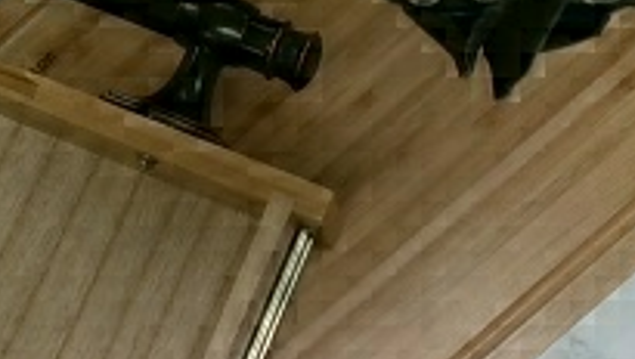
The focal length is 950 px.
Question: ok so the handle at <233, 32> and pixel <153, 44>, which one is further away from the camera in this shot
Reply in plain English.
Answer: Pixel <153, 44> lies farther out.

Question: As seen in the photo, which lies farther from the camera: the cutting board at <586, 236> or pixel <140, 125>? Reply in plain English.
Answer: Looks like the cutting board at <586, 236>.

Question: How far does pixel <150, 57> lie from the point of view of this shot? Reply in plain English.
Answer: Looks like 45.8 cm.

Question: How far is the handle at <233, 32> to the cutting board at <586, 236>? Reply in plain English.
Answer: My estimate is 18.4 cm.

